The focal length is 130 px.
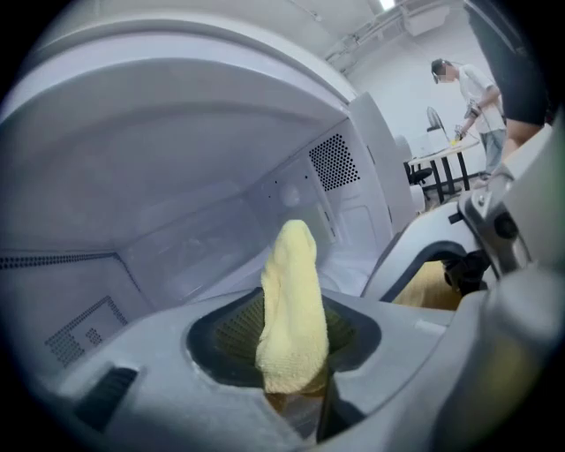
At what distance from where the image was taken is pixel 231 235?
28.3cm

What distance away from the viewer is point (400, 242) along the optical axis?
0.230 feet

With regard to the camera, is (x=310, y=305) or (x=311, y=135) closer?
(x=310, y=305)

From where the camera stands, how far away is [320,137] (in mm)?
137

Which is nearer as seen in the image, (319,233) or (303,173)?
(303,173)

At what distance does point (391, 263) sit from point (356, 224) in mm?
92

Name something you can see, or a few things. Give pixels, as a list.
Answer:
- person (472, 93)
- folded yellow cloth (290, 305)

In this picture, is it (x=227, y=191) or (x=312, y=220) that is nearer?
(x=312, y=220)

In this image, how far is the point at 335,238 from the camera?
7.32 inches

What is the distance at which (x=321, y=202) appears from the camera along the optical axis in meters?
0.18

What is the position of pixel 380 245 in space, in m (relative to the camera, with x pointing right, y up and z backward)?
(0.123, -0.027, -0.143)

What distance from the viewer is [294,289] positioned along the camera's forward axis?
0.245 feet

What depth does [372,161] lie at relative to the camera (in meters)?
0.14

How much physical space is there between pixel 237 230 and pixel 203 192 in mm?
117

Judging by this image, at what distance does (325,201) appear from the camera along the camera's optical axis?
173 mm

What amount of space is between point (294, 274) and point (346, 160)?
13.1 cm

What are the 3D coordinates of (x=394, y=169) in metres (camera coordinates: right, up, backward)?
(0.136, 0.067, -0.127)

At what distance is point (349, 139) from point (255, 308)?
0.588 feet
